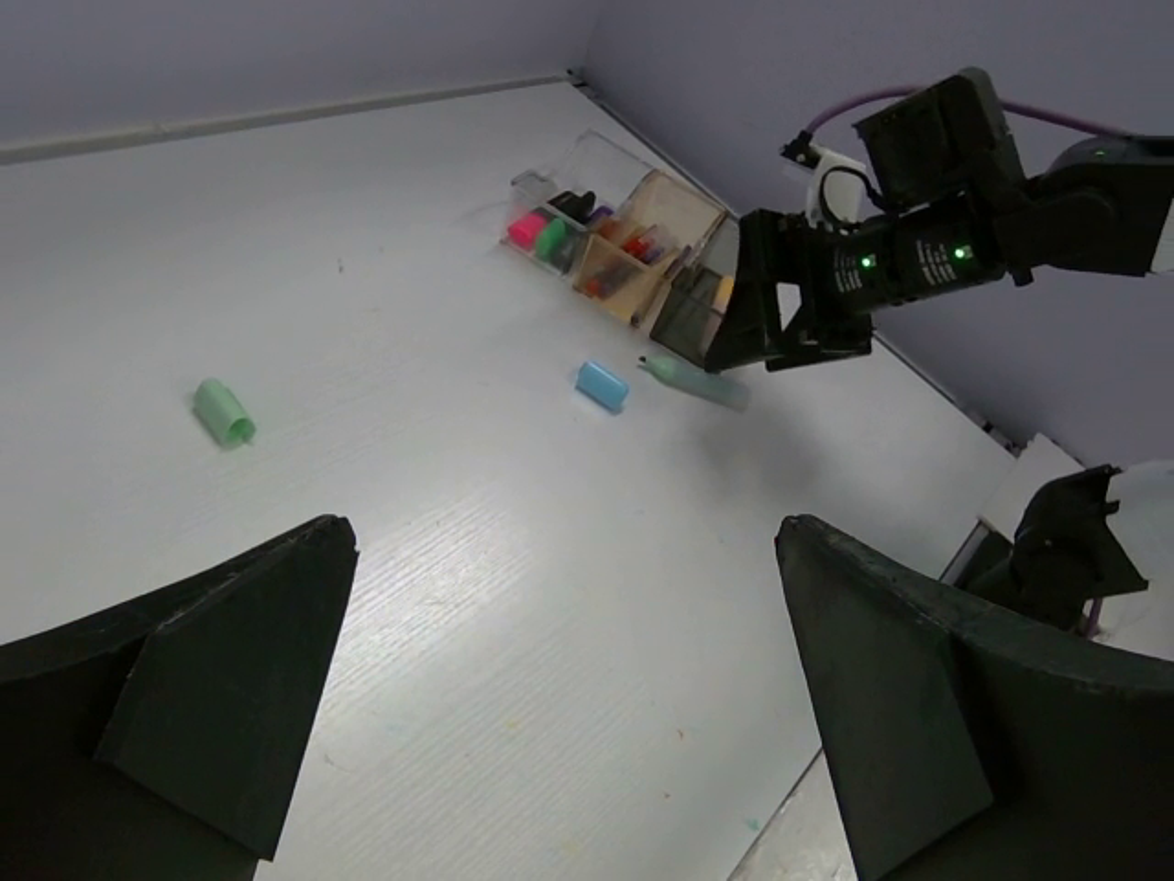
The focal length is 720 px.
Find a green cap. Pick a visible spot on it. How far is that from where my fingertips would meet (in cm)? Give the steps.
Where the fingertips would meet: at (564, 529), depth ≈ 14.9 cm
Green cap: at (222, 413), depth ≈ 44.0 cm
Forward = object depth − fingertip depth = 44.0 − 14.9 = 29.1 cm
Right of the fingertips ≈ -22.2 cm
Down from the fingertips ≈ -3.9 cm
Straight-line distance = √(forward² + right² + down²) = √(29.1² + (-22.2)² + (-3.9)²) = 36.8 cm
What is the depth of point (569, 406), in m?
0.57
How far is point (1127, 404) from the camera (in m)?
0.70
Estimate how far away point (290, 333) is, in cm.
51.7
